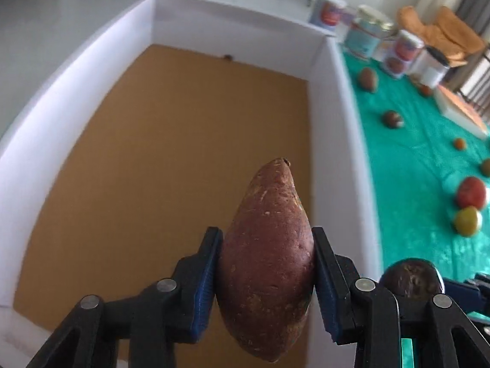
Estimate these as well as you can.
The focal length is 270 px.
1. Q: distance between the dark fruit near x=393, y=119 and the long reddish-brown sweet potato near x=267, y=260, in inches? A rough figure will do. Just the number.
17
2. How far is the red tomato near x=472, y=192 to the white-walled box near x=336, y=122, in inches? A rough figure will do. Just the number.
12
